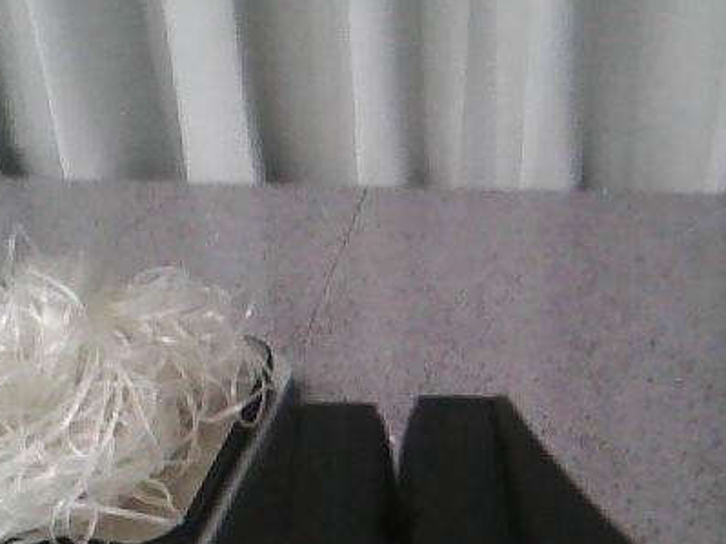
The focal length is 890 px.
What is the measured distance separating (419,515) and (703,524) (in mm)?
363

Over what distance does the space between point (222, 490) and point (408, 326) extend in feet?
0.609

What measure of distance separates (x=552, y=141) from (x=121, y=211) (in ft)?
1.143

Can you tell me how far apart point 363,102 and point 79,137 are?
0.823 ft

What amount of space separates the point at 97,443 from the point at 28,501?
0.104 ft

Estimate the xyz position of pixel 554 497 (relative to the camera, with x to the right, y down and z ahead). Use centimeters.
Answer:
(1.8, 2.1, 8.6)

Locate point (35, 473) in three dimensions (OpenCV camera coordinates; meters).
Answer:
(-0.125, 0.077, 0.351)

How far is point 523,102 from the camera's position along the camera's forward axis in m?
0.701

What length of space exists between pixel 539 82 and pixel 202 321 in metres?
0.373

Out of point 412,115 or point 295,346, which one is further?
point 412,115

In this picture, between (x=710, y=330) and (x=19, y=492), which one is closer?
(x=19, y=492)

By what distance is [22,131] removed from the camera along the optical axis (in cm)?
80.7

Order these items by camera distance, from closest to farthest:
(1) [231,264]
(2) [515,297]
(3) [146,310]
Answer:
(3) [146,310]
(2) [515,297]
(1) [231,264]

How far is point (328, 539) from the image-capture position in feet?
0.268

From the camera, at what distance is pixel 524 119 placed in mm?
700

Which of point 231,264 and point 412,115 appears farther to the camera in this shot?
point 412,115

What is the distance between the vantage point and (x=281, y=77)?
0.737 meters

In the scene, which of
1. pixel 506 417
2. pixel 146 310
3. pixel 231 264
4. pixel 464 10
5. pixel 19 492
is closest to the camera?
pixel 506 417

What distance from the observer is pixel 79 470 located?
1.150 feet

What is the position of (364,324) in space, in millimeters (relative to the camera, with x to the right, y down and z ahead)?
(1, 33, 558)

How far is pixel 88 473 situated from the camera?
351 millimetres

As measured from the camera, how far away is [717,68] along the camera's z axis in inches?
26.27

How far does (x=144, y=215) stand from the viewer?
2.328 ft
